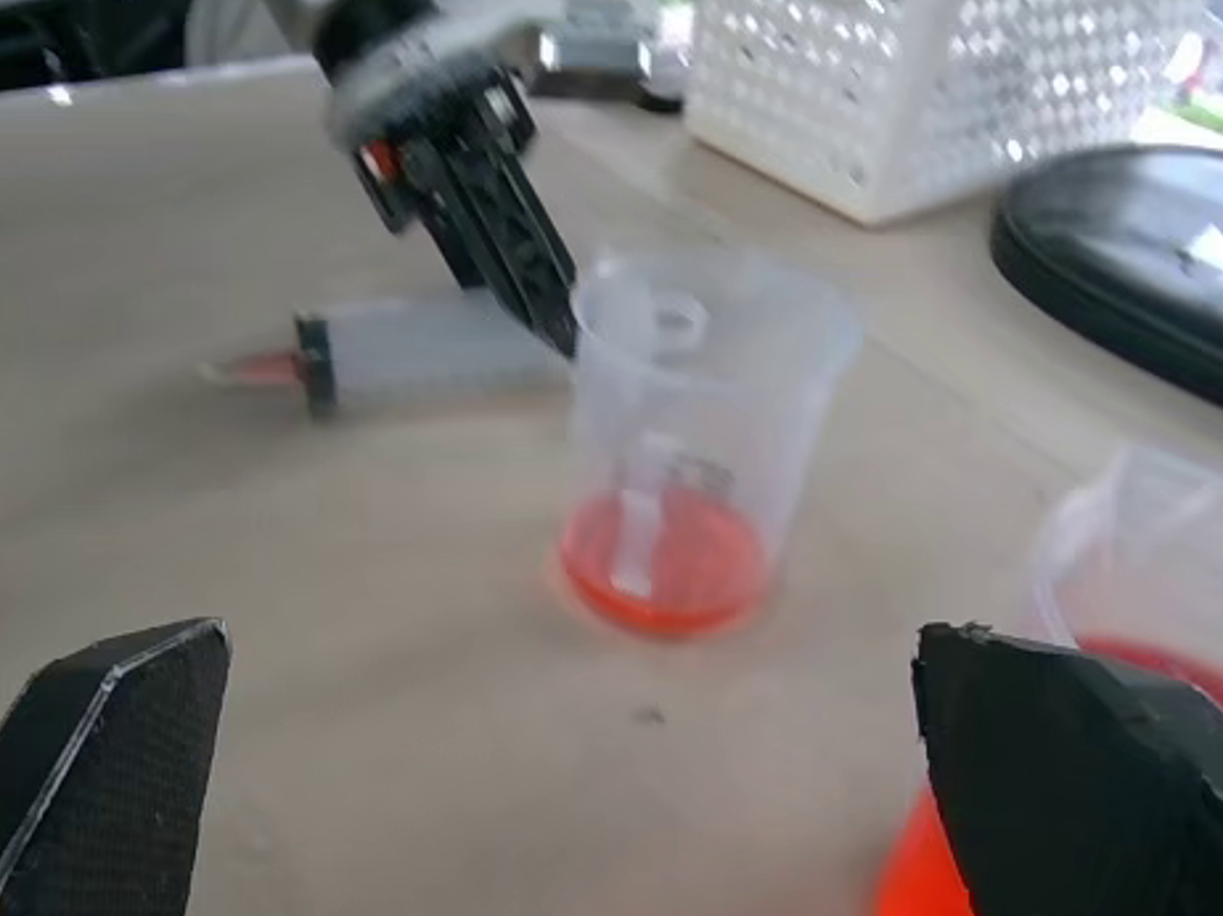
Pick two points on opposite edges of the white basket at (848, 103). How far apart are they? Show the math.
Real size ≈ 23.7 cm
Edges: (689, 103), (1144, 103)
Apparent size = 1144 - 689 = 455 px
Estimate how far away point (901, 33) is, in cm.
42.8
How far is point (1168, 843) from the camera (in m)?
0.067
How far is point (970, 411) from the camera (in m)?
0.374
